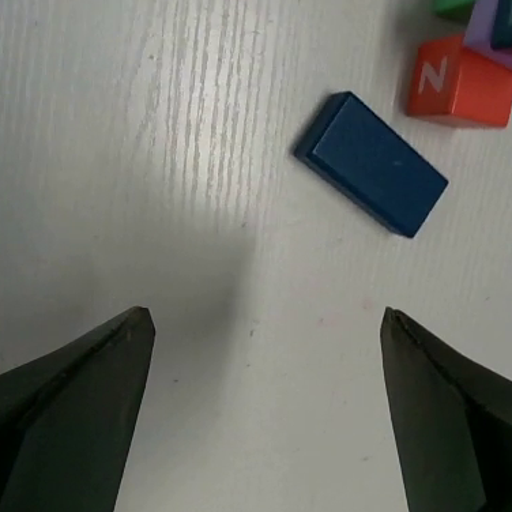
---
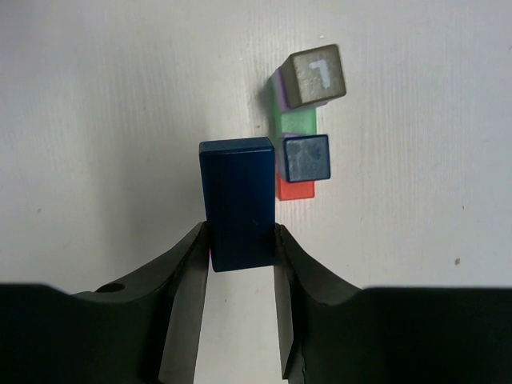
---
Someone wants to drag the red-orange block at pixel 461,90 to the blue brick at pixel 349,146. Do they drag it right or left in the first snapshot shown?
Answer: left
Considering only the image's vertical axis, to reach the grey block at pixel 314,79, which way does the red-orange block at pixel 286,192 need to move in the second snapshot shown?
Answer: up
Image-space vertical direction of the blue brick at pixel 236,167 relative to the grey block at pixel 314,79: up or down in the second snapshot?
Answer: down
